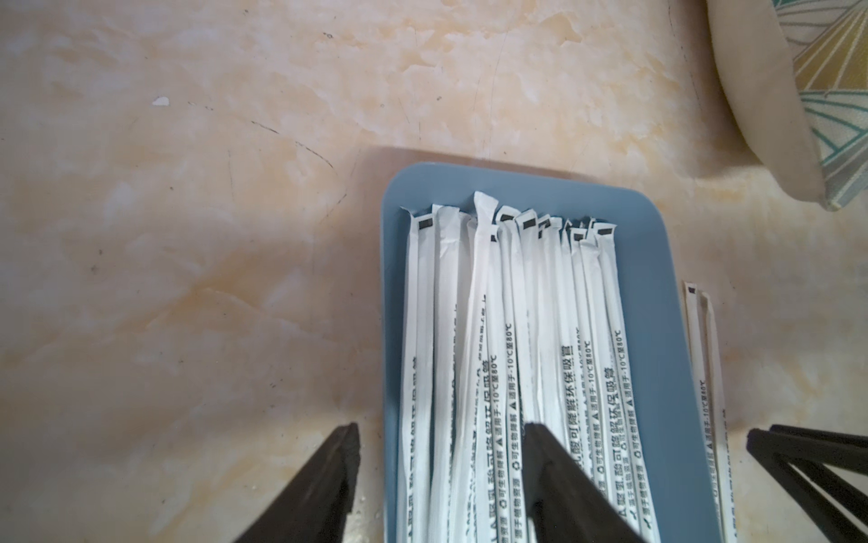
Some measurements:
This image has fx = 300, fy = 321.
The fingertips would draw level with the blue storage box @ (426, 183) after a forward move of 0.104 meters.
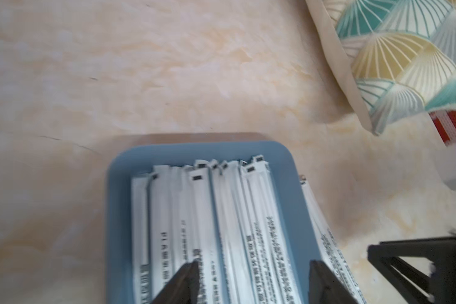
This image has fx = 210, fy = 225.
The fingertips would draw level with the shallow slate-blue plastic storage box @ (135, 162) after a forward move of 0.106 meters.
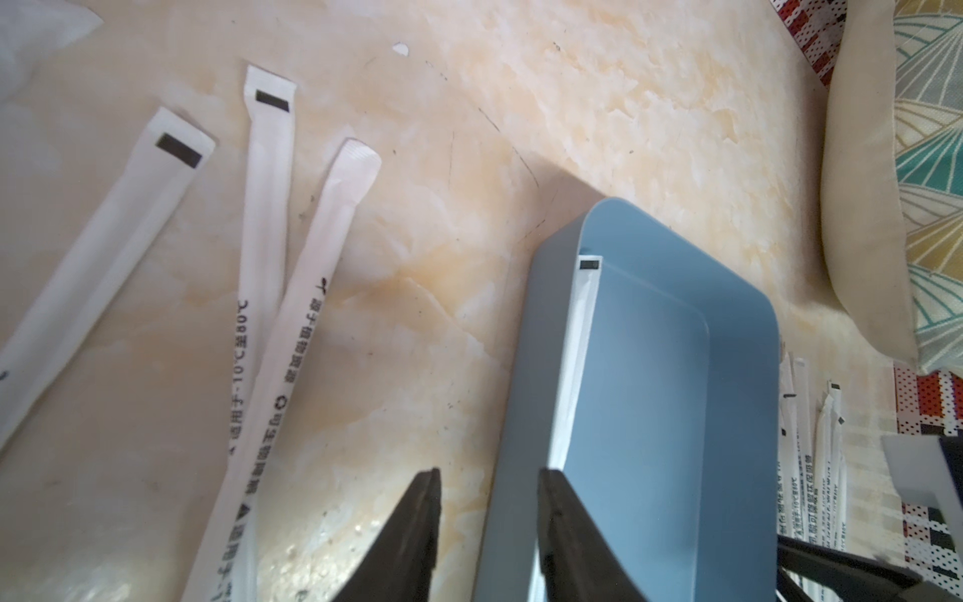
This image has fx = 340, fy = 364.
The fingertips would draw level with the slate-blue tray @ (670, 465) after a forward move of 0.083 meters.
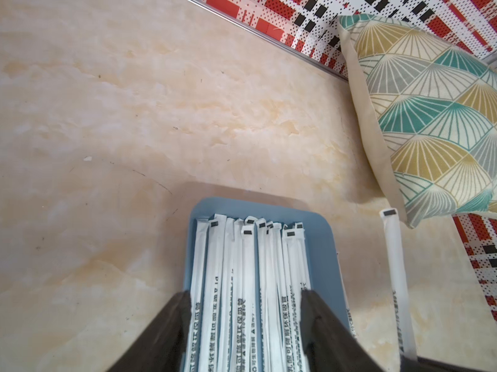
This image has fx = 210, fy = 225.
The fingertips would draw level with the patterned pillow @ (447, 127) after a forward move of 0.252 meters.
